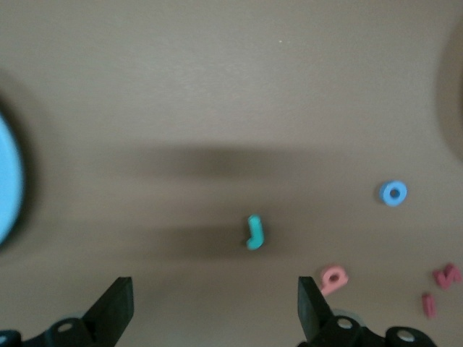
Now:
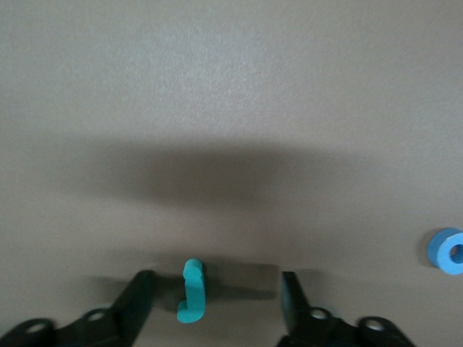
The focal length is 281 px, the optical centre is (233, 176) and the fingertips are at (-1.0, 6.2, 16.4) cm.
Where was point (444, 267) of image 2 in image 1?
[388, 203]
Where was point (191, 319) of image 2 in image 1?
[257, 244]
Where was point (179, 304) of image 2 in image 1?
[247, 240]
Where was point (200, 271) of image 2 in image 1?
[258, 220]
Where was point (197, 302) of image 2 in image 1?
[258, 237]
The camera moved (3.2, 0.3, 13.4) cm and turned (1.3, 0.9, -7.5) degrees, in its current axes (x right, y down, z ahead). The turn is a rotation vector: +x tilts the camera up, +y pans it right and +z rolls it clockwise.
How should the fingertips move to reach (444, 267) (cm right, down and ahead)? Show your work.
In image 1: (388, 203)
Lens distortion: small
With the camera's turn undone = (388, 203) rotated by (-1.3, -0.9, 7.5) degrees = (378, 229)
Parallax in x = 378 − 444 = -66 px
Pixels from centre = 378 − 233 = 145 px
Depth = (focal length × move right − pixels from centre × move ahead) / parallax = (281 × 3.2 − 145 × 13.4) / (-66) = (899.2 − 1943) / (-66) = -1043.8 / (-66) = 15.8 cm
Right of the camera = (x − centre x) × depth / focal length = (444 − 233) × 15.8 / 281 = 11.9 cm
Down from the camera = (y − centre y) × depth / focal length = (267 − 176) × 15.8 / 281 = 5.1 cm
Offset = (right, down, depth) − fingertips = (11.9, 5.1, 15.8) − (-1.0, 6.2, 16.4) = (12.9, -1.1, -0.6) cm
Would closing now pinch that exact spot? no
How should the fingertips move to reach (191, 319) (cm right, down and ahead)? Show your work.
In image 1: (257, 244)
Lens distortion: small
With the camera's turn undone = (257, 244) rotated by (-1.3, -0.9, 7.5) degrees = (243, 253)
Parallax in y = 253 − 319 = -66 px
Pixels from centre = 253 − 176 = 77 px
Depth = (focal length × move down − pixels from centre × move ahead) / parallax = (281 × 0.3 − 77 × 13.4) / (-66) = (84.3 − 1031.8) / (-66) = -947.5 / (-66) = 14.4 cm
Right of the camera = (x − centre x) × depth / focal length = (191 − 233) × 14.4 / 281 = -2.2 cm
Down from the camera = (y − centre y) × depth / focal length = (319 − 176) × 14.4 / 281 = 7.3 cm
Offset = (right, down, depth) − fingertips = (-2.2, 7.3, 14.4) − (-1.0, 6.2, 16.4) = (-1.2, 1.1, -2.0) cm
Would closing now pinch that exact spot? yes
